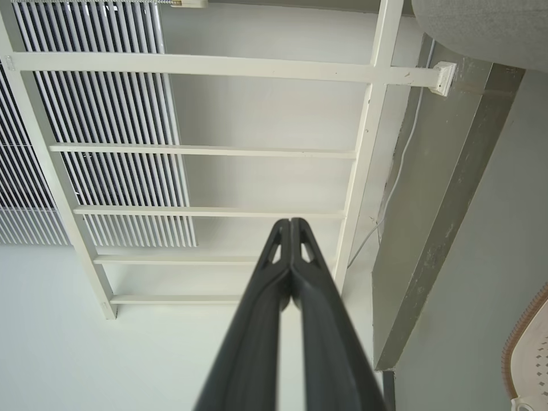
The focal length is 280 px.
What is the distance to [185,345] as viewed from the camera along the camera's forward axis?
1.042m

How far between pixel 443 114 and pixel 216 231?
0.862m

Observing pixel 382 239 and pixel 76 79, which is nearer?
pixel 76 79

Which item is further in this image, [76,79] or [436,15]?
[76,79]

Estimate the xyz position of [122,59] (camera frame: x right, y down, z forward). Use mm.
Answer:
(-335, -323, 618)

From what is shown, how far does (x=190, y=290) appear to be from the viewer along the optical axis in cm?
107.8

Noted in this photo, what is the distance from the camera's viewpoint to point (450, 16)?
0.262m

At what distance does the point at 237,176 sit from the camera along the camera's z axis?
1044 mm

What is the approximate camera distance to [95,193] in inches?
34.77

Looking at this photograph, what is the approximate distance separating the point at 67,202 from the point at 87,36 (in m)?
0.445

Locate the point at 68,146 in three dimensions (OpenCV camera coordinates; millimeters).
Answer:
(-532, -153, 728)

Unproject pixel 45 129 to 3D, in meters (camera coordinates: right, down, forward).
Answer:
(-0.580, -0.194, 0.710)

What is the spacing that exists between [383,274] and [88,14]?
3.703ft

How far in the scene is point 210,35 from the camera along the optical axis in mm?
812

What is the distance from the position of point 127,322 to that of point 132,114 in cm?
77.4

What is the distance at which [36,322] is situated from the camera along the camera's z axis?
1063 mm

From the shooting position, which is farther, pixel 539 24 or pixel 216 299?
pixel 216 299

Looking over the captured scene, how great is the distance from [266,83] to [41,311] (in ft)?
3.934

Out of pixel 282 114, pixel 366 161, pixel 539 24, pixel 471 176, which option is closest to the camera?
pixel 539 24

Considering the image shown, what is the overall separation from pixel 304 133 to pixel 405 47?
0.388 m

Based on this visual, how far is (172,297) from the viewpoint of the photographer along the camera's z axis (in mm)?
1049

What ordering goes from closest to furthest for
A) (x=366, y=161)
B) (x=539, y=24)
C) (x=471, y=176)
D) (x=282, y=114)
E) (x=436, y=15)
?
1. (x=539, y=24)
2. (x=436, y=15)
3. (x=471, y=176)
4. (x=366, y=161)
5. (x=282, y=114)

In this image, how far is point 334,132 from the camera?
95.7cm
